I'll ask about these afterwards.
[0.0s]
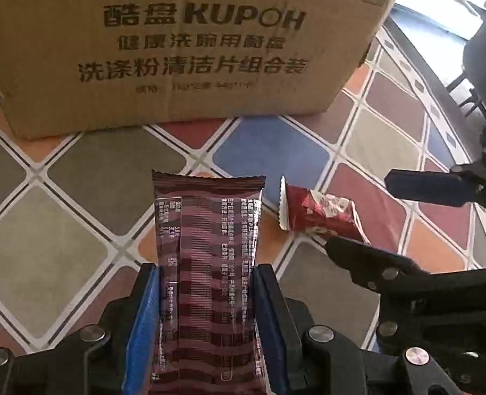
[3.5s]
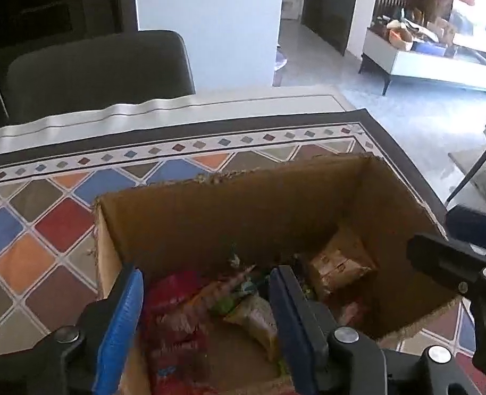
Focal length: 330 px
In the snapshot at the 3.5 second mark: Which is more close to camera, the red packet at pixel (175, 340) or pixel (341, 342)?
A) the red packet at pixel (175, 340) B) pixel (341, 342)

B)

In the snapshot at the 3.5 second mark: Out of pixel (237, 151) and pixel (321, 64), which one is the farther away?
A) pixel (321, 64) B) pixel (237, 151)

A)

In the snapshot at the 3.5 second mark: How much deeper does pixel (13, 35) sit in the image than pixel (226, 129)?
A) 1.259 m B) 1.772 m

B)

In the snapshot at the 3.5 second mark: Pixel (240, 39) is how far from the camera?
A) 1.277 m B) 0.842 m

A)

